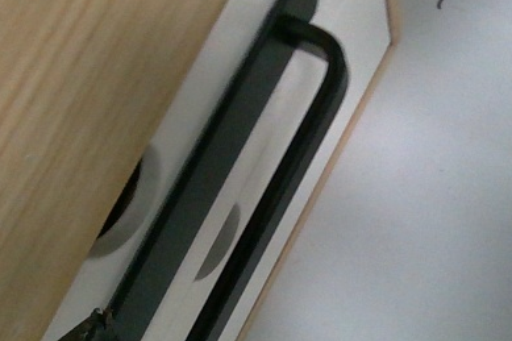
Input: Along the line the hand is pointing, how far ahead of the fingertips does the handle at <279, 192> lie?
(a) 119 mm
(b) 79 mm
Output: b
